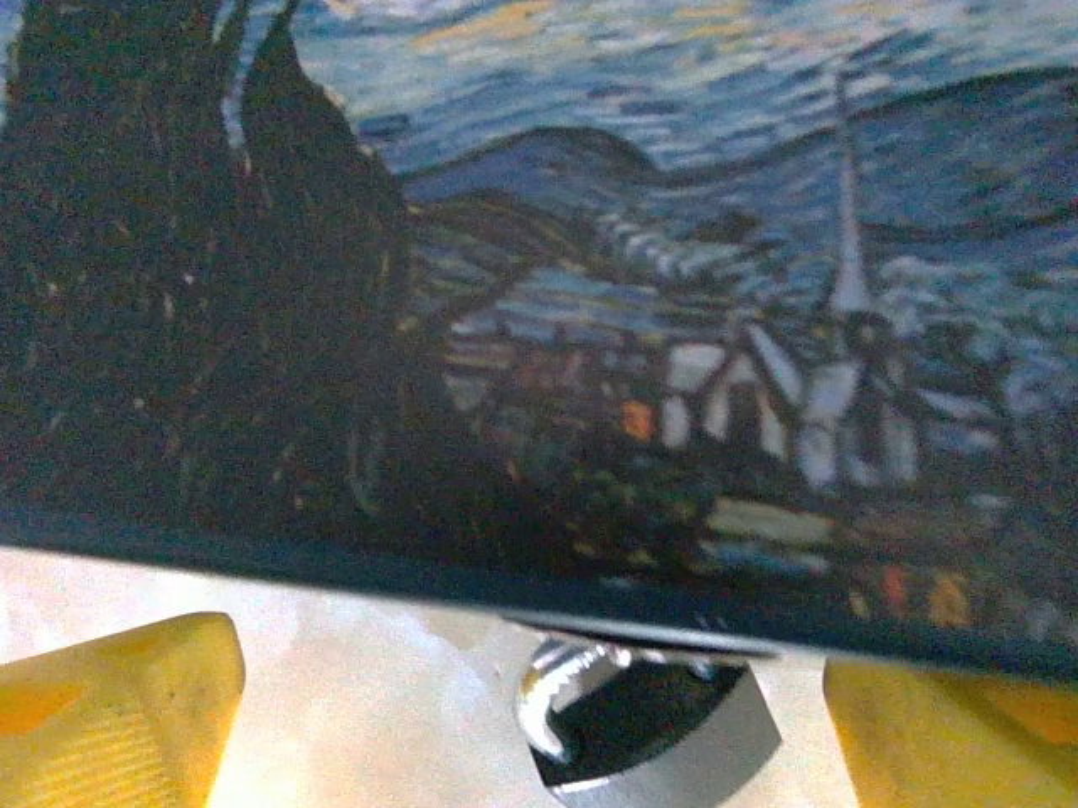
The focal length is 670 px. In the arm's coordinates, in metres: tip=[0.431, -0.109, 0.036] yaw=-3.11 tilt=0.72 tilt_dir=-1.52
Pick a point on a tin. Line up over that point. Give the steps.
Tin: at (674, 303)
Spot straight below the gripper: (533, 651)
Gap right in the image ≈ 0.011 m
Gap up in the image ≈ 0.030 m
Image right, in the arm's axes = (cos(yaw), sin(yaw)) = (cos(-3.11), sin(-3.11)) = (-1.000, -0.032)
Image up, in the arm's axes = (-sin(yaw), cos(yaw)) = (0.032, -1.000)
Move = gap right × image right + gap up × image up = 0.011 × (-1.000, -0.032) + 0.030 × (0.032, -1.000) = (-0.010, -0.030) m
New position = tip + move = (0.431, -0.109) + (-0.010, -0.030) = (0.421, -0.139) m
Length of the move = √((-0.010)² + (-0.030)²) = 0.032 m
Lined up before moving (within 0.02 m)? 0.032 ≥ 0.02, so no
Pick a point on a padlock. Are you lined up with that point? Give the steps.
Padlock: at (666, 741)
Spot straight below the gripper: (533, 651)
Gap right in the image ≈ 0.017 m
Gap up in the image ≈ -0.011 m
Image right, in the arm's axes = (cos(yaw), sin(yaw)) = (cos(-3.11), sin(-3.11)) = (-1.000, -0.032)
Image up, in the arm's axes = (-sin(yaw), cos(yaw)) = (0.032, -1.000)
Move = gap right × image right + gap up × image up = 0.017 × (-1.000, -0.032) + (-0.011) × (0.032, -1.000) = (-0.017, 0.010) m
New position = tip + move = (0.431, -0.109) + (-0.017, 0.010) = (0.414, -0.099) m
Length of the move = √((-0.017)² + 0.010²) = 0.01972 m
Lined up (within 0.02 m)? 0.01972 < 0.02, so yes
